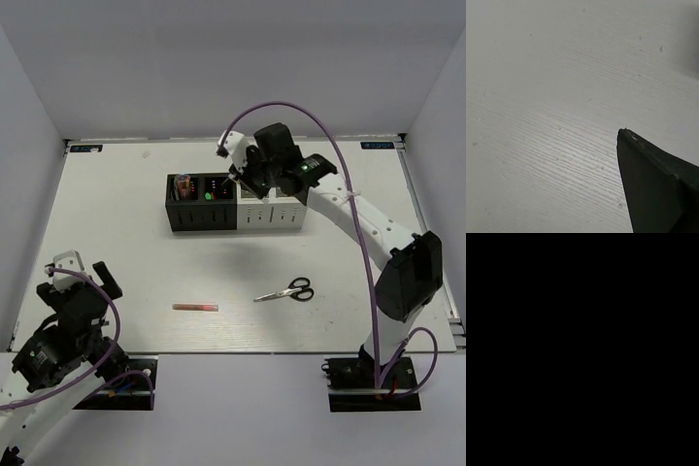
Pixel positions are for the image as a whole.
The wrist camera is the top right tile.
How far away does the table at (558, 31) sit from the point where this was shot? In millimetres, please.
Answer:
390 millimetres
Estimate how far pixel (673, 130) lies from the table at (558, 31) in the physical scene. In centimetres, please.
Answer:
19.0 centimetres
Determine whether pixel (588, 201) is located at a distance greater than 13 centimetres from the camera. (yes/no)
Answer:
Yes
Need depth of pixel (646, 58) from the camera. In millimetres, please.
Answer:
395 millimetres
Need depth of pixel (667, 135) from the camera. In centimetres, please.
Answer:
36.0 centimetres
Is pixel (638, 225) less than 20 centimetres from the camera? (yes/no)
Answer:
Yes
